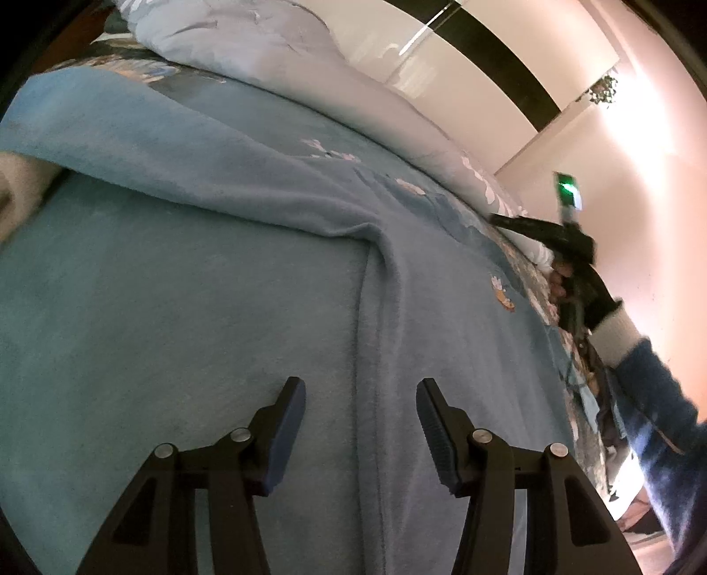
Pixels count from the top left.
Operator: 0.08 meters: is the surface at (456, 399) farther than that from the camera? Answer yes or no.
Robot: yes
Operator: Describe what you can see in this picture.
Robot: Two black gripper fingers hover over blue-grey fabric spread on a bed-like surface, with a long pale padded roll behind it and a person in a blue sleeve holding a black device with a green light on the right.
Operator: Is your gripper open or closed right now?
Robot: My gripper is open.
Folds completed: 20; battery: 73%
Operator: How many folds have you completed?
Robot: I have completed 20 folds.
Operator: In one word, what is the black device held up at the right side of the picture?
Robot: Gripper
